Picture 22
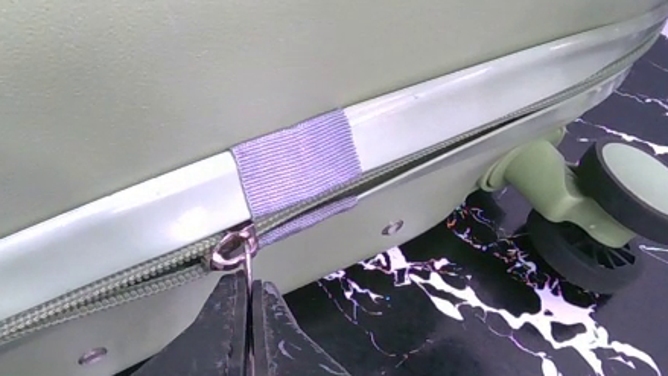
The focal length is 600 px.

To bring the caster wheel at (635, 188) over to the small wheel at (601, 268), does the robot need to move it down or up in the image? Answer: Down
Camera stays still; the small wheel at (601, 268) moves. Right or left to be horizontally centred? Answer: Left
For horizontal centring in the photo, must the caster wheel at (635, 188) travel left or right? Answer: Left
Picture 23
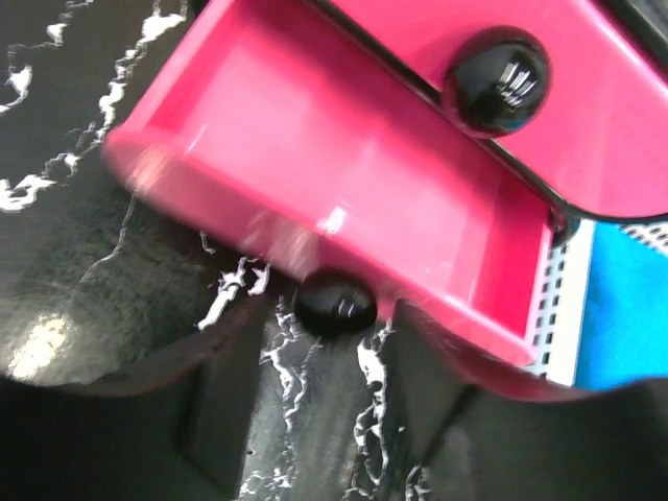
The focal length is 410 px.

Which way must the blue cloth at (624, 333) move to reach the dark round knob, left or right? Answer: Left
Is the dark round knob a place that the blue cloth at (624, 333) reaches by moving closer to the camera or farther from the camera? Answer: Closer
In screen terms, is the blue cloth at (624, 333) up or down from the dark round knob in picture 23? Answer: Down
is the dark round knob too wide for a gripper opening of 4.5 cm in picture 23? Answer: Nope
